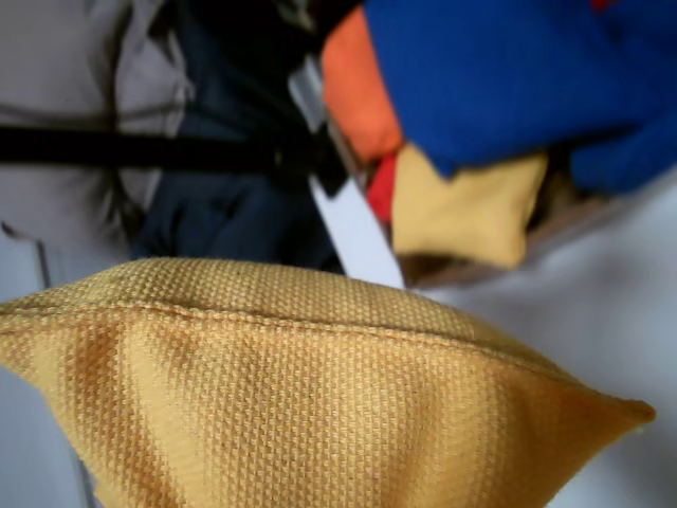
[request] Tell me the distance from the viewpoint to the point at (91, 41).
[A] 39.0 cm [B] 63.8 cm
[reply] [B]
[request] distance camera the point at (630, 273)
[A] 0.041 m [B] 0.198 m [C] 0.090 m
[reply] [B]
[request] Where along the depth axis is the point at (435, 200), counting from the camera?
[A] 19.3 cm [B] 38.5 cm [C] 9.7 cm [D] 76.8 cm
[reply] [A]
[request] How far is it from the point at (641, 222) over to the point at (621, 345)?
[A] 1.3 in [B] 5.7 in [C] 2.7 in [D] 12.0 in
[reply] [C]
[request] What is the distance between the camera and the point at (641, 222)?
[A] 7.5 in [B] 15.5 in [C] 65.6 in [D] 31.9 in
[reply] [A]
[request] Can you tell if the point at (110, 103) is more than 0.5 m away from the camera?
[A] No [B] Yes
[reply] [B]
